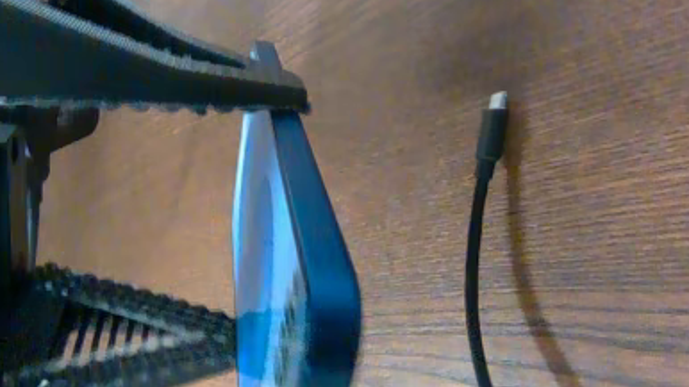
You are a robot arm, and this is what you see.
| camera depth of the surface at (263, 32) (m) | 0.355 |
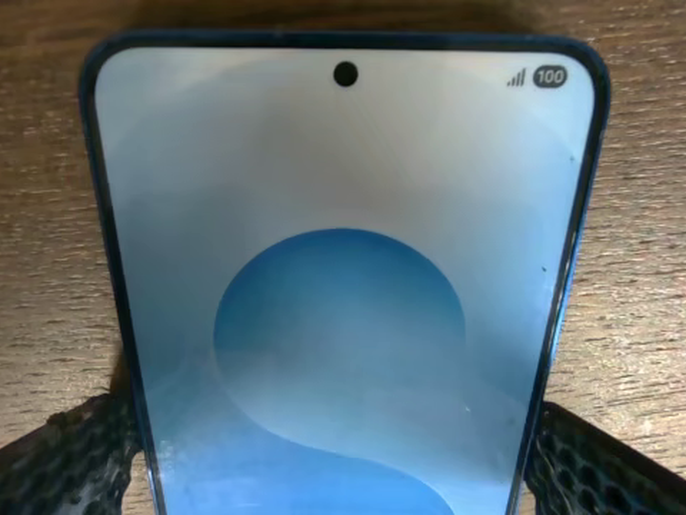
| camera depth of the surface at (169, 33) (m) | 0.061 |
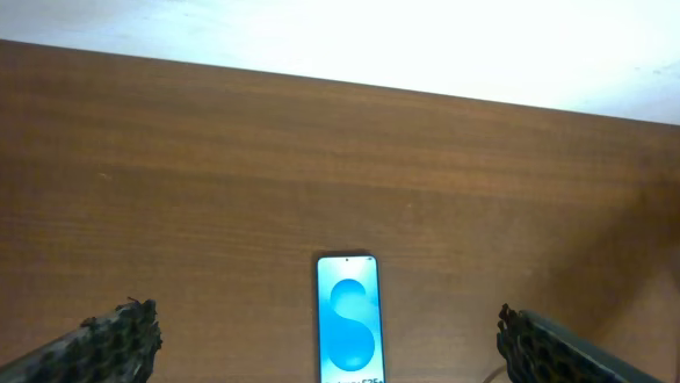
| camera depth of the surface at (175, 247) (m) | 0.436 |
